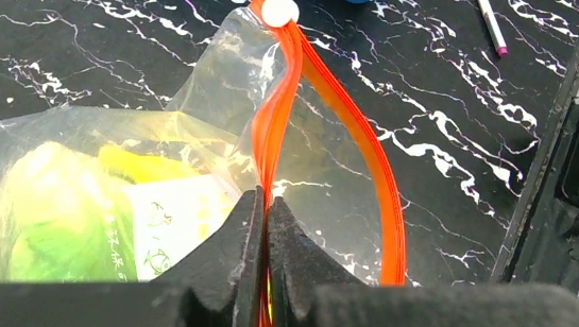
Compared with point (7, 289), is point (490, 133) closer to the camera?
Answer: No
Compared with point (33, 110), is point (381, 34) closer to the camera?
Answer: No
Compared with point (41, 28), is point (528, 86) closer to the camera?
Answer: No
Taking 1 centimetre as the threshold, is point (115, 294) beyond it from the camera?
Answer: Yes
